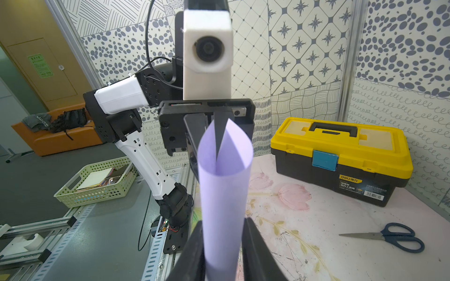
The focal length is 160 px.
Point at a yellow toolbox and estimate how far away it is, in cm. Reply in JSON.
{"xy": [341, 150], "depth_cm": 45.7}
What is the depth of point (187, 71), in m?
0.137
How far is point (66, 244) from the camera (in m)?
0.572
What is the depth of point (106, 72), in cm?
62.1
